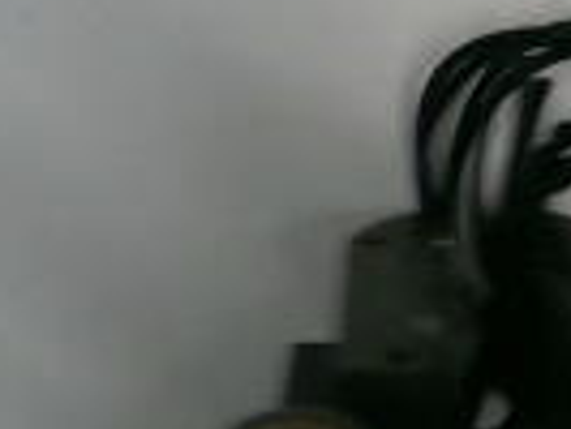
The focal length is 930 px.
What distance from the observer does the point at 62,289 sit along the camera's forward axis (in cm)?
11.5

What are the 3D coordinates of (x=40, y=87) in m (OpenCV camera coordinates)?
(-0.027, -0.014, 0.110)

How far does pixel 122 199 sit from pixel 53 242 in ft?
0.033

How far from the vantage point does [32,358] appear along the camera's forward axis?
0.387 ft

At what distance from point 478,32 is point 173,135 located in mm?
36

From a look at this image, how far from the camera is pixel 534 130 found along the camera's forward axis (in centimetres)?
8.7

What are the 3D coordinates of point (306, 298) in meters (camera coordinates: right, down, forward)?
(0.003, 0.010, 0.111)

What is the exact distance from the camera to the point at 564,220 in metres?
0.088

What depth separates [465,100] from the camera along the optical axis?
0.320ft

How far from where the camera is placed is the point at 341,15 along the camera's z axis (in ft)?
0.340

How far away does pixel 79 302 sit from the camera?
0.115 meters

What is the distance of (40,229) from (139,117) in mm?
18

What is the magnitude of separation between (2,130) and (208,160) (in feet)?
0.079

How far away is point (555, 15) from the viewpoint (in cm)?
10.0

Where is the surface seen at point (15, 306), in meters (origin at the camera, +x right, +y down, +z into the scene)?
(-0.032, 0.011, 0.117)

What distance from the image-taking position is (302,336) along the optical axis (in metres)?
0.112
